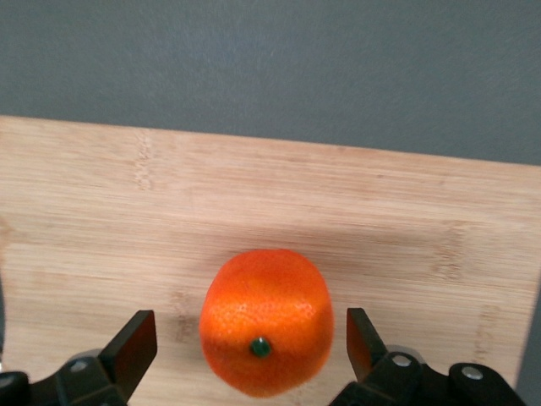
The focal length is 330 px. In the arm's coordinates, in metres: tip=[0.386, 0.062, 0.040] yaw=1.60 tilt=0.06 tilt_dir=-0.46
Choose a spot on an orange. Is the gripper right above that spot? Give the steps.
Orange: at (267, 321)
Spot straight below the gripper: (252, 330)
Error right in the image ≈ 0.008 m
Error up in the image ≈ 0.017 m
Image right, in the arm's axes = (cos(yaw), sin(yaw)) = (cos(1.60), sin(1.60)) = (-0.029, 1.000)
Image up, in the arm's axes = (-sin(yaw), cos(yaw)) = (-1.000, -0.029)
Move = error right * image right + error up * image up = 0.008 * (-0.029, 1.000) + 0.017 * (-1.000, -0.029) = (-0.017, 0.008) m
New position = tip + move = (0.386, 0.062) + (-0.017, 0.008) = (0.369, 0.070) m
Distance to move = sqrt((-0.017)^2 + 0.008^2) = 0.019 m
Lined up (within 0.02 m)? 0.019 < 0.02, so yes
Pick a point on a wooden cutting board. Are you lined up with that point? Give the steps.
Wooden cutting board: at (122, 219)
Spot straight below the gripper: (252, 330)
Error right in the image ≈ -0.079 m
Error up in the image ≈ 0.052 m
Image right, in the arm's axes = (cos(yaw), sin(yaw)) = (cos(1.60), sin(1.60)) = (-0.029, 1.000)
Image up, in the arm's axes = (-sin(yaw), cos(yaw)) = (-1.000, -0.029)
Move = error right * image right + error up * image up = -0.079 * (-0.029, 1.000) + 0.052 * (-1.000, -0.029) = (-0.050, -0.081) m
New position = tip + move = (0.386, 0.062) + (-0.050, -0.081) = (0.336, -0.019) m
Distance to move = sqrt((-0.050)^2 + (-0.081)^2) = 0.095 m
Lined up (within 0.02 m)? 0.095 >= 0.02, so no
